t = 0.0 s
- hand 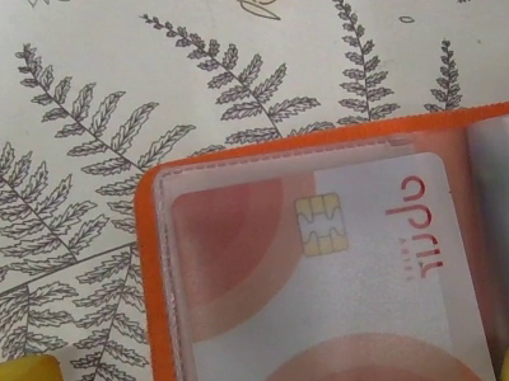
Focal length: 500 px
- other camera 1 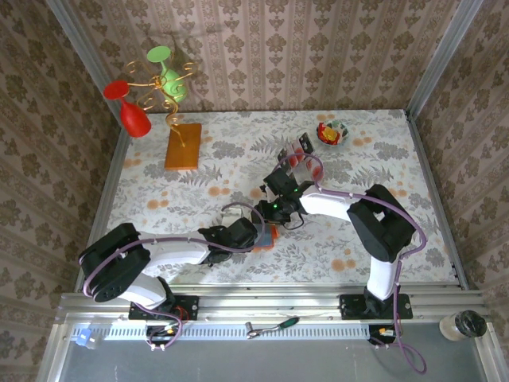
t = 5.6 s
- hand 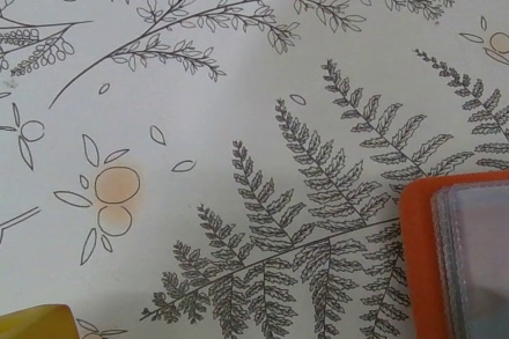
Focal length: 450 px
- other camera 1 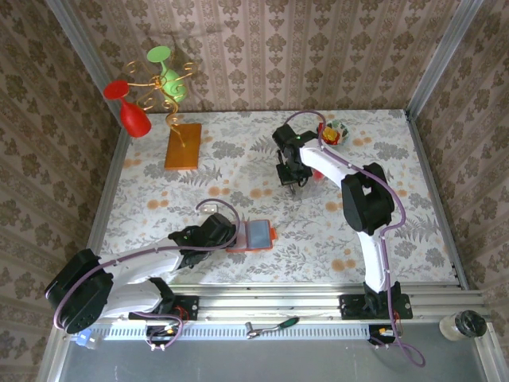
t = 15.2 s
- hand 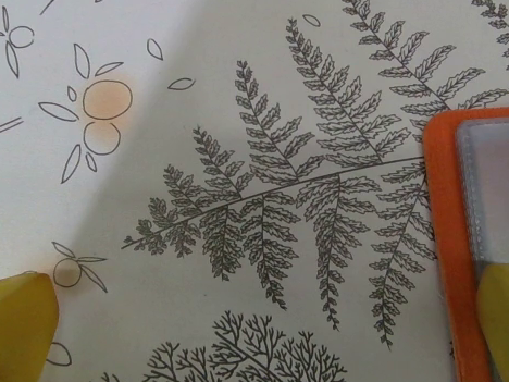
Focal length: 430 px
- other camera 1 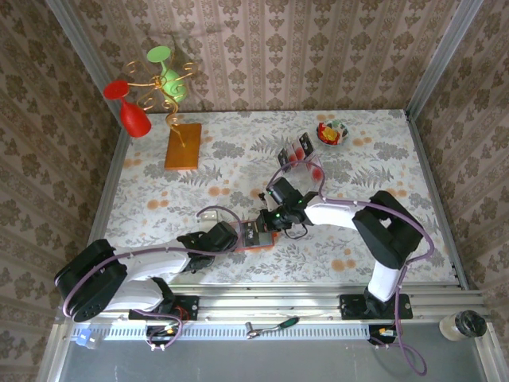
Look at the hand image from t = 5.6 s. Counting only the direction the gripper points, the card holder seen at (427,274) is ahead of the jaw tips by 22 mm.
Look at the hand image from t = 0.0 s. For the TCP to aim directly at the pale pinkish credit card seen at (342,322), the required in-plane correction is 12 mm to the right and 9 mm up.
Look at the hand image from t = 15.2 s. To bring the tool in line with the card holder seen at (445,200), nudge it right.
